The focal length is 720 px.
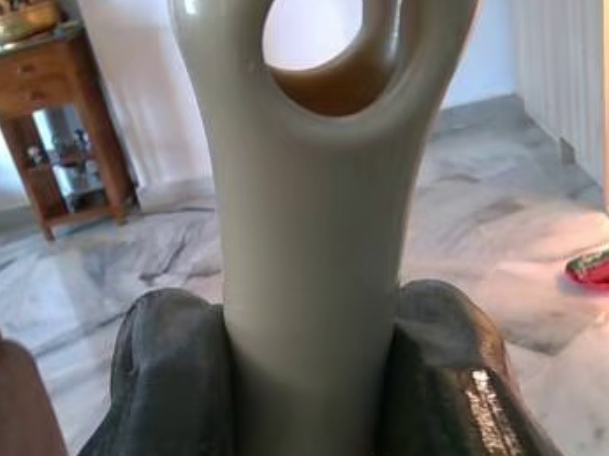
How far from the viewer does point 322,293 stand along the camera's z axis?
7.6cm

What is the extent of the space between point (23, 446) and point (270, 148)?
877 millimetres

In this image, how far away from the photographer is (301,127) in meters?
0.067

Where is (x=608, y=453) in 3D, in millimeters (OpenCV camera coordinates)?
(458, 341, 1089)

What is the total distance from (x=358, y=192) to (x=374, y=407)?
0.100 ft

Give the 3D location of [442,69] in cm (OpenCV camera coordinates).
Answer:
(1.3, -1.4, 6.9)

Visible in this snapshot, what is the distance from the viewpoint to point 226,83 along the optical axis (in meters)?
0.066

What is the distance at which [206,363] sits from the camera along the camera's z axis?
0.078 metres

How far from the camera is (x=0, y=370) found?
0.836 m

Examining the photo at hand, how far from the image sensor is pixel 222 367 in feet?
0.264

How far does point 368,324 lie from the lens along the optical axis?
0.080 meters

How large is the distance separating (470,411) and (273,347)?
2.3 centimetres

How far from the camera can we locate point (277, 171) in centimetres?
6.9

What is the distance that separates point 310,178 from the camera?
0.225 ft

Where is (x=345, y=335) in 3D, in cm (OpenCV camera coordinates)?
(0.5, 1.2, 7.9)
